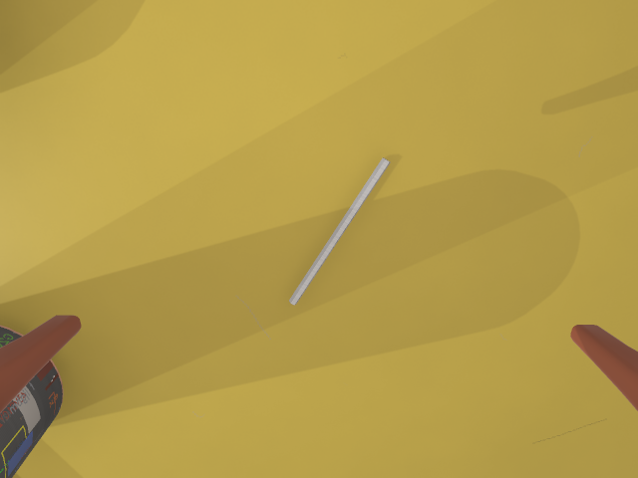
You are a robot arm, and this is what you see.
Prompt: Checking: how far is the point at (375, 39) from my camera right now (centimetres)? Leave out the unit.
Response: 15.0

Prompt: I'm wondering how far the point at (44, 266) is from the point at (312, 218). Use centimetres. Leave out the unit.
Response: 11.4

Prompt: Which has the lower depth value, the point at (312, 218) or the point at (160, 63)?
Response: point at (160, 63)

